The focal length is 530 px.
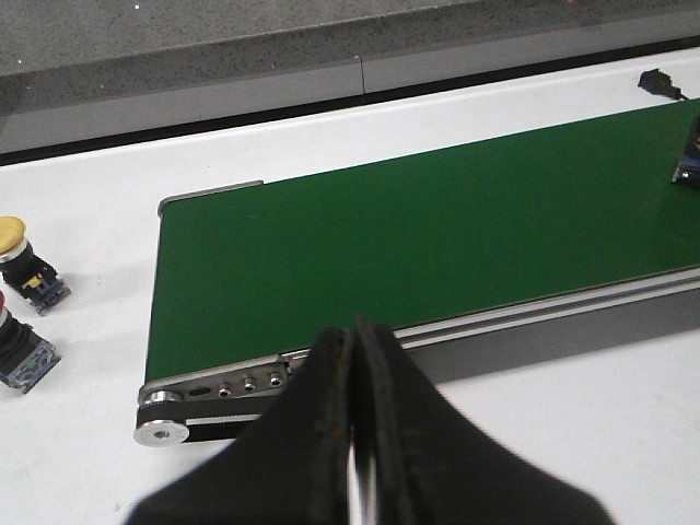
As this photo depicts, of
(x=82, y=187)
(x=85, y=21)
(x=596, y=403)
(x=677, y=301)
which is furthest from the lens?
(x=85, y=21)

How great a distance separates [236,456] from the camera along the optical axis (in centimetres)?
6.7

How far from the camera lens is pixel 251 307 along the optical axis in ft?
1.07

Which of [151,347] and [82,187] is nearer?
[151,347]

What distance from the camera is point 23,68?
508 mm

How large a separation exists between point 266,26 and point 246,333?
33.2 cm

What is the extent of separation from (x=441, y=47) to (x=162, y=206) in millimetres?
327

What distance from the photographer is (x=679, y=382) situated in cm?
33.6

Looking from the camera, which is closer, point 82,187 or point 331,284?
point 331,284

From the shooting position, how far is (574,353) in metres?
0.36

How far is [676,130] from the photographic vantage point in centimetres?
39.5

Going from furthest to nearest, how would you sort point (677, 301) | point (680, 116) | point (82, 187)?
point (82, 187) → point (680, 116) → point (677, 301)

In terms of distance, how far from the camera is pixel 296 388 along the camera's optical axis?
88 millimetres

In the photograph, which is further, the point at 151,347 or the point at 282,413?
the point at 151,347

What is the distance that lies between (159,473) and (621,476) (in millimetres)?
271

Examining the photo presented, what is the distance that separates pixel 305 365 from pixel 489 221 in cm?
27.7

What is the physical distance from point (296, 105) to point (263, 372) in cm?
35.7

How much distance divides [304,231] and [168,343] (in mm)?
112

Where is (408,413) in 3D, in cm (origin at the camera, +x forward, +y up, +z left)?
(7.6, -2.5, -0.8)

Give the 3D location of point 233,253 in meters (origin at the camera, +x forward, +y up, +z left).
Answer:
(0.358, -0.010, 0.078)

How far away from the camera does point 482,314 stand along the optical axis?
30.7 cm

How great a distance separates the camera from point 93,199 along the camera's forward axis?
0.52m

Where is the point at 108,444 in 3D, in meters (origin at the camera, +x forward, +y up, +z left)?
(0.347, -0.132, 0.155)
